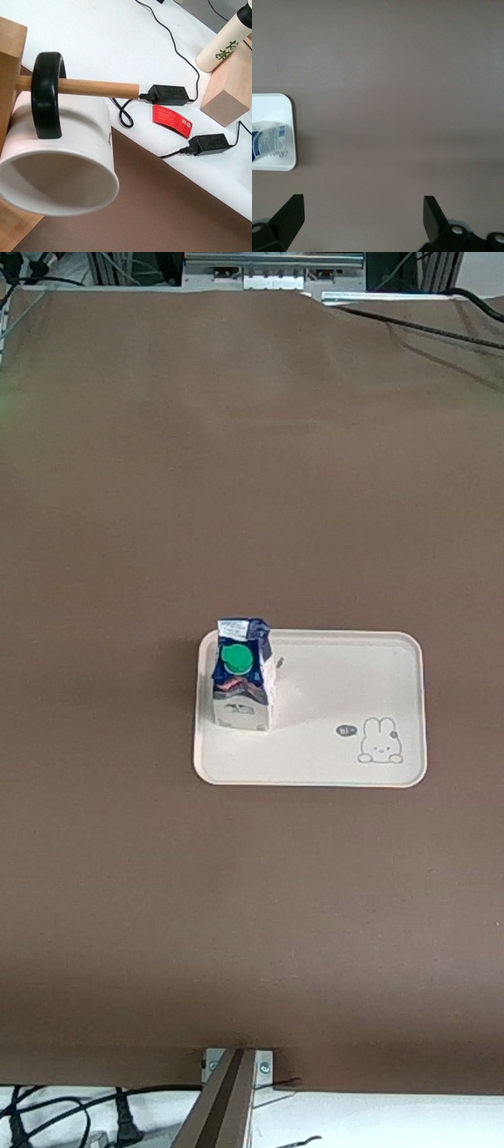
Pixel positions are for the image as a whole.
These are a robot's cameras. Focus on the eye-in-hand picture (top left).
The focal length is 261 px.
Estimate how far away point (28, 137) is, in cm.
17.4
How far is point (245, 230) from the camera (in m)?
0.602
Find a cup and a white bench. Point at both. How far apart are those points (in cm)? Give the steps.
Cup: pixel (56, 163), depth ≈ 23.5 cm
White bench: pixel (103, 39), depth ≈ 71.3 cm
Gap across the image ≈ 34.6 cm
Depth gap = 71.3 − 23.5 = 47.8 cm
Total distance = √(gap across the image² + depth gap²) = √(34.6² + 47.8²) = 59.0 cm
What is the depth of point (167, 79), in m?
0.745
